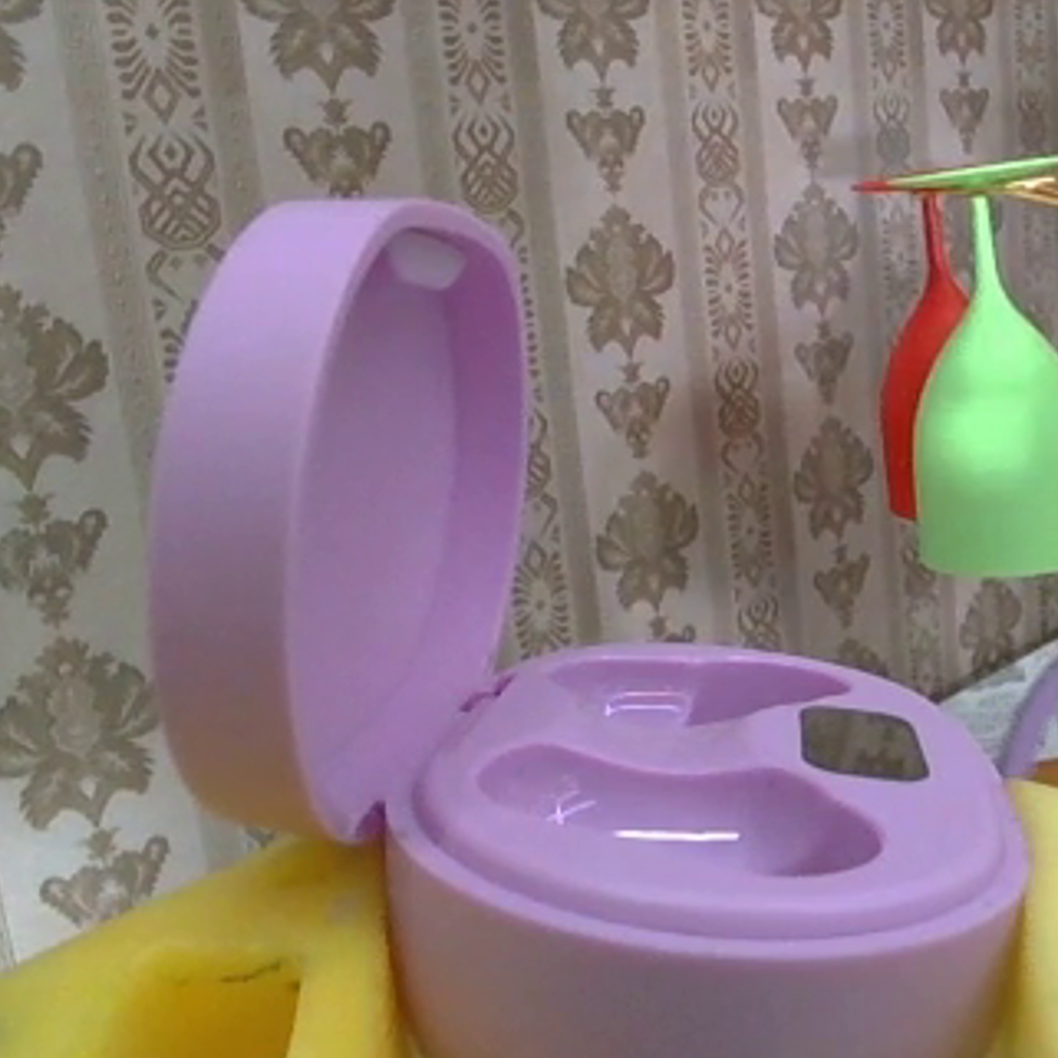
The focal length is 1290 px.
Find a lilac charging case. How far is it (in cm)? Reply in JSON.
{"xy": [703, 884], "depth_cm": 6.4}
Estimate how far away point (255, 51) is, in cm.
51.2
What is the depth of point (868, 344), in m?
0.767
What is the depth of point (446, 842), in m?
0.070
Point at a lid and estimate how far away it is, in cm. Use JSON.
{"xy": [337, 479], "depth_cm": 8.6}
